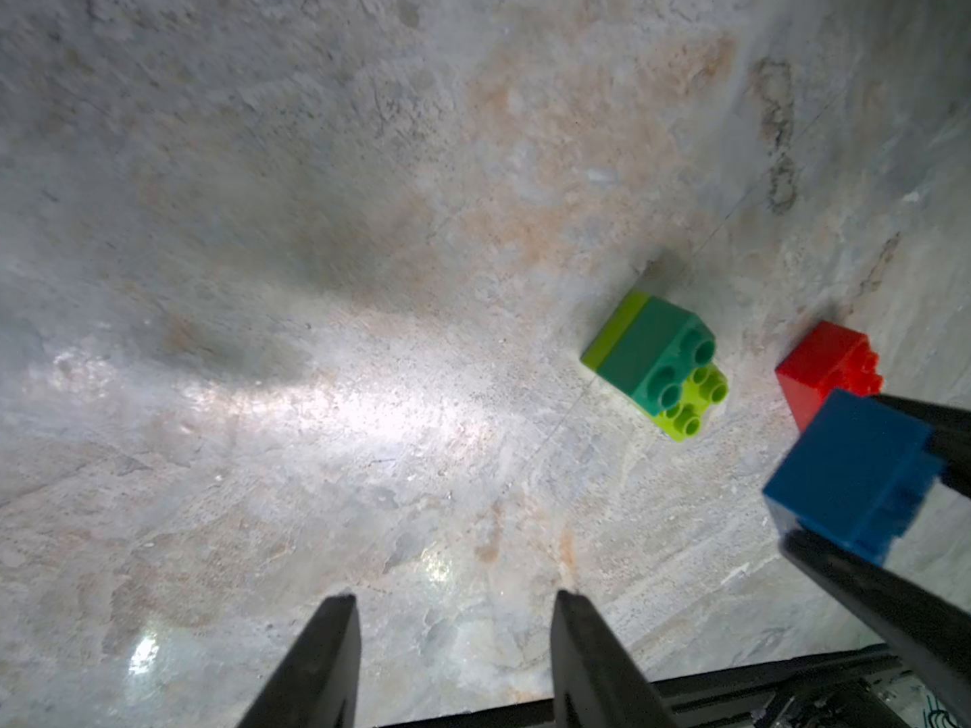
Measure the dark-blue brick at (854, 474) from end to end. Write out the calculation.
True span ≈ 3.7 cm
Edge pixels: (821, 534), (892, 408)
Span in pixels = √((892 - 821)² + (534 - 408)²) = 145 px
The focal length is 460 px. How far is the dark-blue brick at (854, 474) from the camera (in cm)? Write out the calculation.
Distance = focal length × true span / span in pixels = 460 × 3.7 / 145 = 11.7 cm
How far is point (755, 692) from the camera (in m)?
0.356
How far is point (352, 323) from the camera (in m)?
0.132
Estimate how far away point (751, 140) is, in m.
0.159
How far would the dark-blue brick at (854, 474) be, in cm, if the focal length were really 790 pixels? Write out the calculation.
Distance = focal length × true span / span in pixels = 790 × 3.7 / 145 = 20.2 cm
